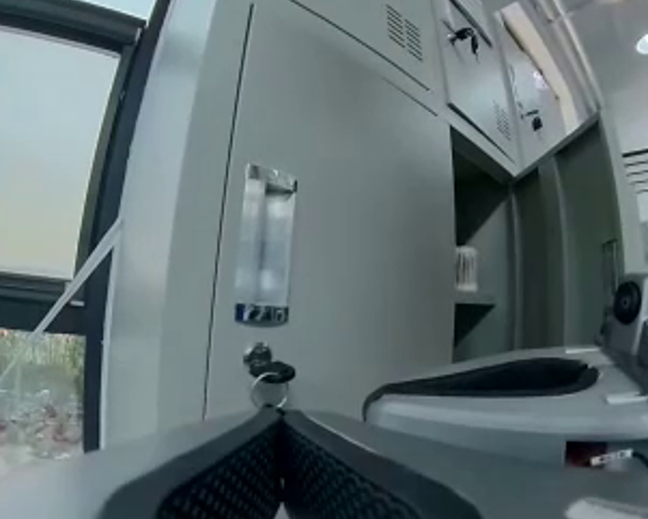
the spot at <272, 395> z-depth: 20.0 cm
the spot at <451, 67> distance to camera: 43.7 cm
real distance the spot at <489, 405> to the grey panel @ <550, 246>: 47.3 cm
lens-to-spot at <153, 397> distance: 17.2 cm
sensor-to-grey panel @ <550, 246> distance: 46.1 cm
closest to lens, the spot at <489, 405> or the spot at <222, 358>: The spot at <489, 405>
